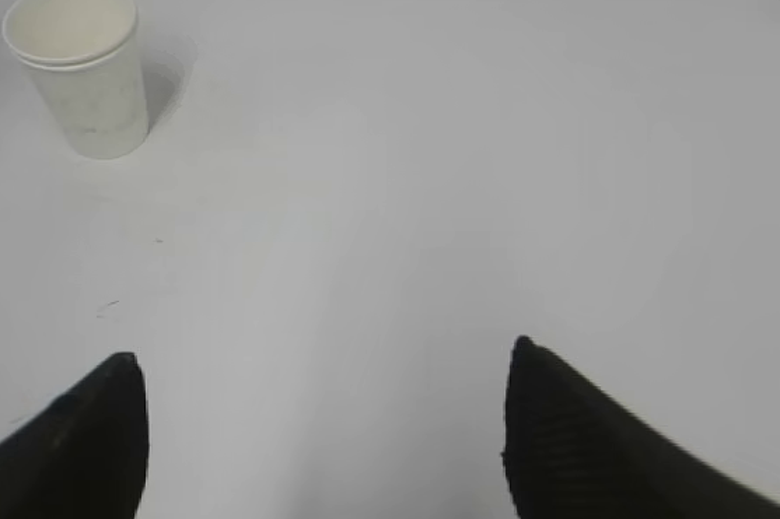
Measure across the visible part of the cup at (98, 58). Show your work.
Actual size ≈ 6.4 cm
Edges: (42, 95), (137, 34)
Size in the image = √((137 - 42)² + (95 - 34)²) = 113 px
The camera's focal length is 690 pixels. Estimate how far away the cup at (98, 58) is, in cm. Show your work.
Depth = focal length × actual size / size in the image = 690 × 6.4 / 113 = 39.1 cm
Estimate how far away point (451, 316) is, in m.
0.378
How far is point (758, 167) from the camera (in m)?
0.453
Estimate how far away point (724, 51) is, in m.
0.521
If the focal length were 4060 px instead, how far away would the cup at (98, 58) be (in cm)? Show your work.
Depth = focal length × actual size / size in the image = 4060 × 6.4 / 113 = 229.9 cm
